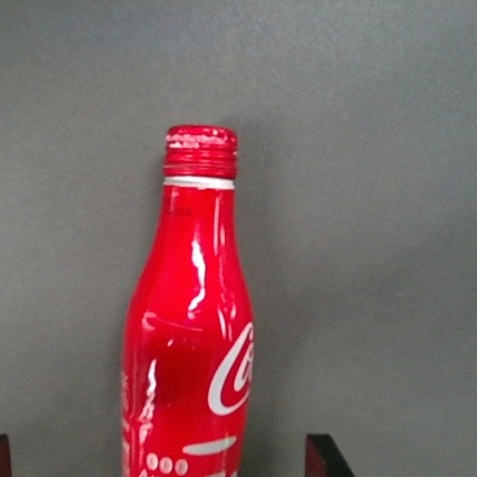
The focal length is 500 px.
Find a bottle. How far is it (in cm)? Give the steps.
Pixel: (187, 339)
Edge pixels: (124, 352), (252, 357)
Apparent size = sqrt((252 - 124)^2 + (357 - 352)^2) = 128 px
True size: about 4.8 cm
Distance from the camera = focal length * true size / apparent size = 500 * 4.8 / 128 = 18.8 cm
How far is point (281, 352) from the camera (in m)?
0.224
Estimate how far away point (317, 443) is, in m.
0.133
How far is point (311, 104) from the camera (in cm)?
20.8
